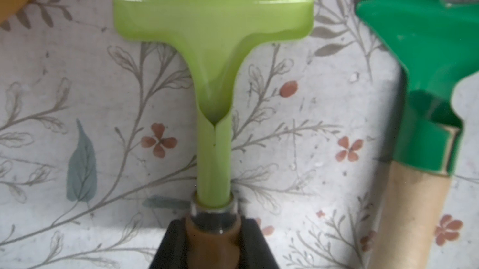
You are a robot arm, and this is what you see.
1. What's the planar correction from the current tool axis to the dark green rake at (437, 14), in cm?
Right: 8.1 centimetres, up: 8.1 centimetres.
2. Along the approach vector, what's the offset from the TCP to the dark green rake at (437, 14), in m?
0.021 metres.
